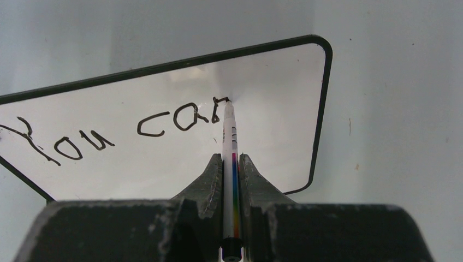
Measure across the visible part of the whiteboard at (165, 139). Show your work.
Physical size: about 29.2 cm
Edges: (9, 170), (323, 109)
Apparent size = sqrt((323 - 9)^2 + (170 - 109)^2) = 320 px
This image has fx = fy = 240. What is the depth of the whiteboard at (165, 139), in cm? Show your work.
Distance = focal length * physical size / apparent size = 240 * 29.2 / 320 = 21.9 cm
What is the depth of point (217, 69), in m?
0.17
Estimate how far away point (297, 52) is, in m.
0.17
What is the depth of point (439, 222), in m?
0.32
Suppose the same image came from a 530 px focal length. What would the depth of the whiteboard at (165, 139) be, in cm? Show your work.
Distance = focal length * physical size / apparent size = 530 * 29.2 / 320 = 48.4 cm
